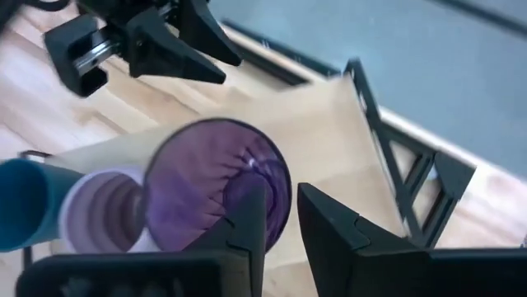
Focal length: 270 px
A robot must accept the correct claim about distance to the camera. Which does it accept: the translucent purple tumbler near (218, 159) is nearer or the blue cup near (35, 182) is nearer?
A: the blue cup is nearer B: the translucent purple tumbler is nearer
B

Moving the blue cup near (35, 182) only sideways to close the gap with the translucent purple tumbler near (218, 159), does it go right or left?
A: right B: left
A

Flicking between left and right images of a stereo camera here, which would appear to jump less: the blue cup near (35, 182) or the translucent purple tumbler near (218, 159)?
A: the blue cup B: the translucent purple tumbler
A

Tap the translucent purple tumbler near (218, 159) on its right side, camera view. Does the translucent purple tumbler near (218, 159) end up closer or farther, relative to the blue cup near (35, 182)?
A: closer B: farther
A

